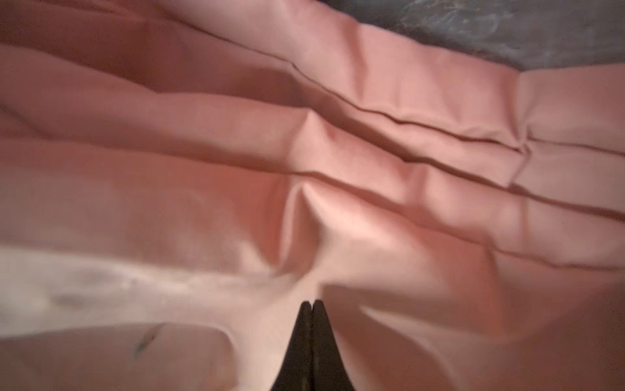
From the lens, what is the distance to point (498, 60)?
0.340 ft

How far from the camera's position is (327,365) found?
0.062 metres

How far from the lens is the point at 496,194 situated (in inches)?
3.89

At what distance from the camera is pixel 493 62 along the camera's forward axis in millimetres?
104

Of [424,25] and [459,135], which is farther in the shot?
[424,25]

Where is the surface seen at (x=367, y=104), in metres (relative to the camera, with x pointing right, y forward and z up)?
(0.029, 0.108, 0.039)

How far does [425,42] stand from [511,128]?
0.197 ft

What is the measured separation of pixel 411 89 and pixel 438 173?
0.040 metres

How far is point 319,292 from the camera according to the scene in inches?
4.40

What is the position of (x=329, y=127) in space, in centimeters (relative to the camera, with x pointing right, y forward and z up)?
(1.0, 9.9, 2.6)

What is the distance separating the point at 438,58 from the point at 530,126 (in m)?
0.050

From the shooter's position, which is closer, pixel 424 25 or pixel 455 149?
pixel 455 149

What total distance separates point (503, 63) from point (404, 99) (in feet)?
0.157

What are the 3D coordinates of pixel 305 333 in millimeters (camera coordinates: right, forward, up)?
(-1, 74, -45)

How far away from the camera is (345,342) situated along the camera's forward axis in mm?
106

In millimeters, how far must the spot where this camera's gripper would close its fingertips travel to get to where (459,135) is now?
103

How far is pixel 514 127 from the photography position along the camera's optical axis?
0.097 metres

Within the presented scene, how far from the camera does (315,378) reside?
0.193ft

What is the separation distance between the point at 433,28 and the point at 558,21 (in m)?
0.051

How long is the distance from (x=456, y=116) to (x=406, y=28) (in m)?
0.063

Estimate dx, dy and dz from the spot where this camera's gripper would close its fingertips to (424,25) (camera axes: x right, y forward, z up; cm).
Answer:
(6.7, 2.9, 13.7)

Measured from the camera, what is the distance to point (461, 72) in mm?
106
